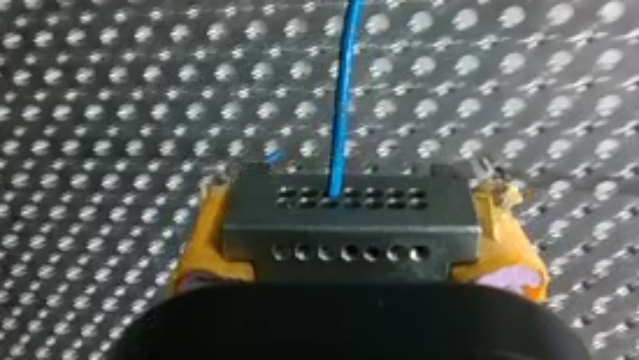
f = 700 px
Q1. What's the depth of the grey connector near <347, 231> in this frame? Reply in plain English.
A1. From where the picture was taken, the grey connector near <347, 231> is about 0.115 meters away.

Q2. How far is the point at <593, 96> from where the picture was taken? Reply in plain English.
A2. The camera sees the point at <593, 96> at a depth of 0.302 meters.

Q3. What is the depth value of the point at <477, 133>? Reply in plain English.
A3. Along the camera's viewing axis, the point at <477, 133> is 0.322 meters out.

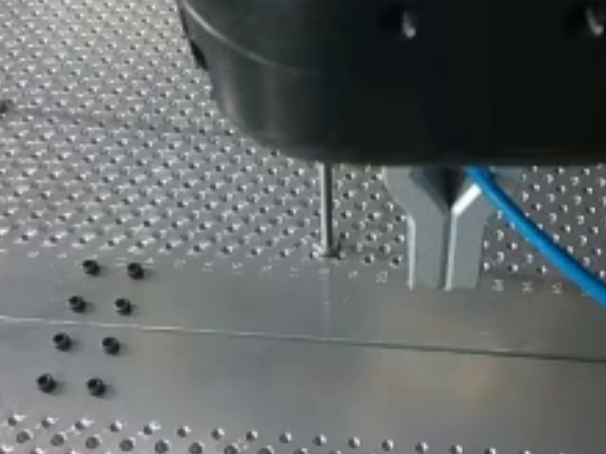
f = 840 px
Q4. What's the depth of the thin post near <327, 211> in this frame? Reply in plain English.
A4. From where the picture was taken, the thin post near <327, 211> is about 0.566 meters away.

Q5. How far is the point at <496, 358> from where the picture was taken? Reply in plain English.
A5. The camera sees the point at <496, 358> at a depth of 0.527 meters.

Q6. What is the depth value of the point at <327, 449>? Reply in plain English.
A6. Along the camera's viewing axis, the point at <327, 449> is 0.494 meters out.

